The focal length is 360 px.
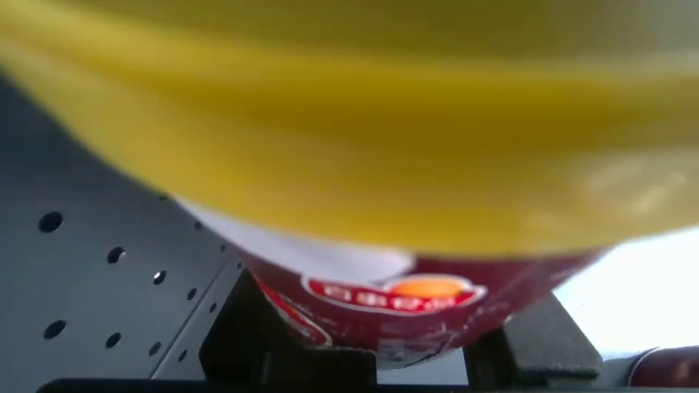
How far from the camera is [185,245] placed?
137mm

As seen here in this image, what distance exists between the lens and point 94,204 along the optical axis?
0.10m

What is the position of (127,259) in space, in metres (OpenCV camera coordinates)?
(-0.070, 0.018, 0.115)

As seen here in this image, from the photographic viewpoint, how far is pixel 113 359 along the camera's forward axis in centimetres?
12.4

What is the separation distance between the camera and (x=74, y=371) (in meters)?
0.11

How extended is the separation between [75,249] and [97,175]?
0.84 inches

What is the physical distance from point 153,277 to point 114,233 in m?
0.03

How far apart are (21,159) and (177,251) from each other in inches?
2.43

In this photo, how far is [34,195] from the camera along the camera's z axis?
85 millimetres

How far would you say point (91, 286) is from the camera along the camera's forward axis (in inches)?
4.19

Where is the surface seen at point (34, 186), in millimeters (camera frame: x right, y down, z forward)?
(-73, -4, 84)

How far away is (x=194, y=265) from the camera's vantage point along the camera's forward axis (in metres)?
0.15

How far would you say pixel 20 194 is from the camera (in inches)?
3.22

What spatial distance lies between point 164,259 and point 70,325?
0.03m

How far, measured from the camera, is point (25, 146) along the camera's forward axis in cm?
8.0

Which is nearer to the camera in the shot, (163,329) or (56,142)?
(56,142)

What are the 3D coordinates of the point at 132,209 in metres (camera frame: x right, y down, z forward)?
(-0.065, 0.002, 0.110)

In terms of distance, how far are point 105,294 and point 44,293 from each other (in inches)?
0.74
